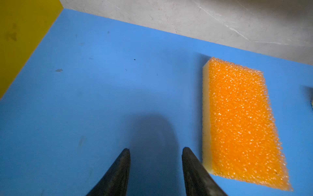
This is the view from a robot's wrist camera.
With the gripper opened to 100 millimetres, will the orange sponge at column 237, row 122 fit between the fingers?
yes

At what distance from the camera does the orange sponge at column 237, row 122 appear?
107 millimetres

